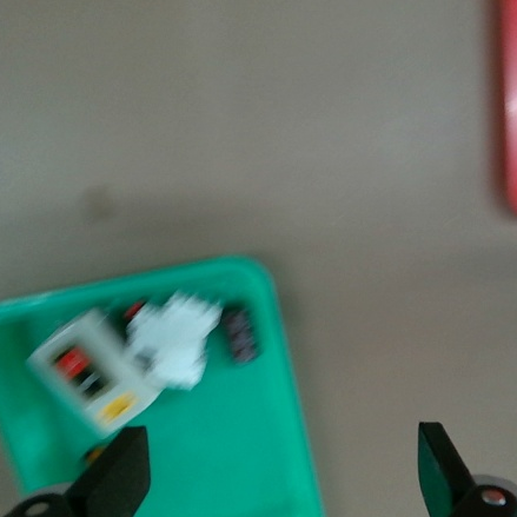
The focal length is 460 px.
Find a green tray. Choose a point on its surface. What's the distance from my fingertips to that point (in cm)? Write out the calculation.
Where the fingertips would meet: at (285, 432), depth ≈ 16.4 cm
Green tray: at (233, 472), depth ≈ 47.2 cm
Forward = object depth - fingertip depth = 47.2 - 16.4 = 30.8 cm
Right of the fingertips ≈ -7.4 cm
Down from the fingertips ≈ 15.9 cm
Total distance = sqrt(forward^2 + right^2 + down^2) = sqrt(30.8^2 + (-7.4)^2 + 15.9^2) = 35.4 cm
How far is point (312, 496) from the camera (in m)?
0.459
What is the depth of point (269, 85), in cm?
39.3
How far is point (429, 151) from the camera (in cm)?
42.0
